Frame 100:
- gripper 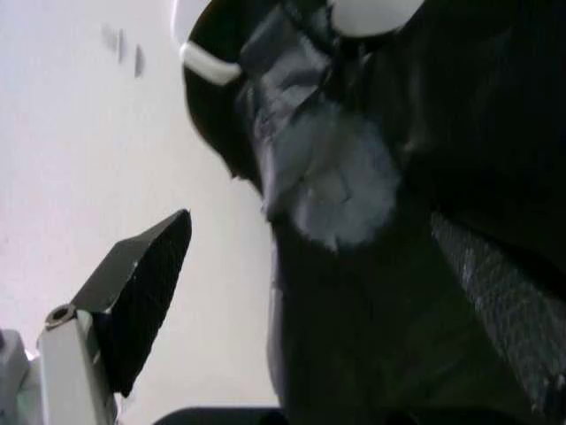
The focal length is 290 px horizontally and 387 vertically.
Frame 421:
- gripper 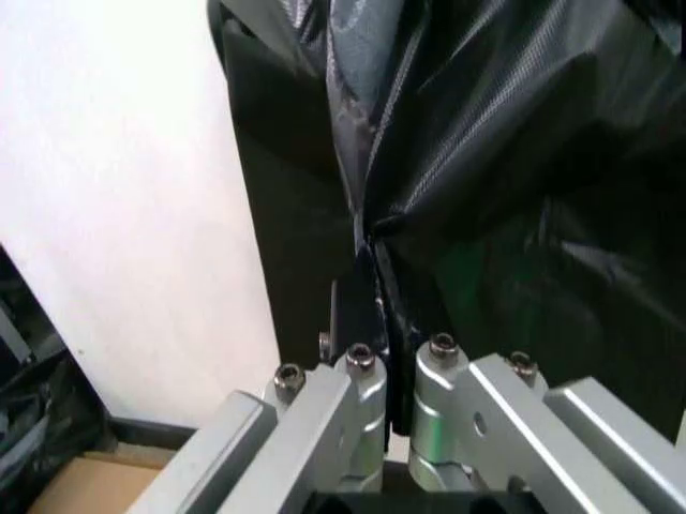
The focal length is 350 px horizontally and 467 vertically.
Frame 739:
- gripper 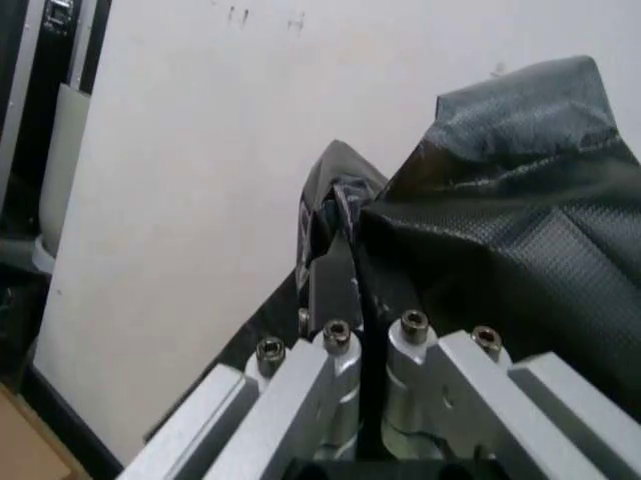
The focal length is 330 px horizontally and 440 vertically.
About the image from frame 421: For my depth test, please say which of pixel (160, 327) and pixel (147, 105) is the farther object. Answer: pixel (160, 327)
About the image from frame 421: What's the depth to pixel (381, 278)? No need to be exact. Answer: 0.12 meters
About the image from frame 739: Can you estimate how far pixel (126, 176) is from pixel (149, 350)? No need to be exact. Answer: 0.25 meters
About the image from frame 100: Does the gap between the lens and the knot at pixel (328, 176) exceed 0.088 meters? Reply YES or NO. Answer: YES
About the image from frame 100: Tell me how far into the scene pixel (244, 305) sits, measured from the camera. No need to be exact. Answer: 0.27 meters
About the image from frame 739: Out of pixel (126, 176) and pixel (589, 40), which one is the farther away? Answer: pixel (126, 176)
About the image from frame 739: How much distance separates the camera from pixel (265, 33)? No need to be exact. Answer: 0.50 meters
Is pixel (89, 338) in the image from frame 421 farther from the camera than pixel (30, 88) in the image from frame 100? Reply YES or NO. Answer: YES
